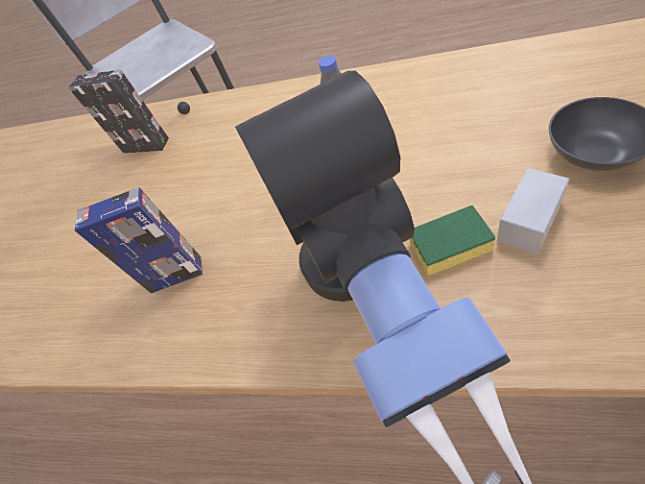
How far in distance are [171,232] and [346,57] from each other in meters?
1.826

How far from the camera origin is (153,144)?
2.932ft

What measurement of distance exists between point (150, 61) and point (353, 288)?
1.584 m

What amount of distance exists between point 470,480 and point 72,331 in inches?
24.77

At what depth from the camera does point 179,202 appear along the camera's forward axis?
2.617 ft

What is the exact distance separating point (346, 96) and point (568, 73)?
622 mm

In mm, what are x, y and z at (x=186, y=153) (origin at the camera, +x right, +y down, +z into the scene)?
(-285, -186, 880)

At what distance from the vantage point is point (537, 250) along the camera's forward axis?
550 mm

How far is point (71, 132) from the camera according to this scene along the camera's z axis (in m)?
1.045

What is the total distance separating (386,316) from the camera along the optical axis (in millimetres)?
377

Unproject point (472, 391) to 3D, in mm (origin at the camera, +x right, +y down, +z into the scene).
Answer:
(129, 128, 354)

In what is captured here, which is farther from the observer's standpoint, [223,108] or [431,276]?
[223,108]

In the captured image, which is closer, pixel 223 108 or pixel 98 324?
pixel 98 324

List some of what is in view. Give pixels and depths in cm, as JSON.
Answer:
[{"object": "box", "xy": [139, 240], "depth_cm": 58.9}, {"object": "bowl", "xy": [604, 133], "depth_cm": 64.0}, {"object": "block", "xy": [532, 210], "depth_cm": 53.9}]

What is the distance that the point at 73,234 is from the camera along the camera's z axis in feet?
2.685

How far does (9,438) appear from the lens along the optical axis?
4.475ft

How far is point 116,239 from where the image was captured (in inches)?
22.69
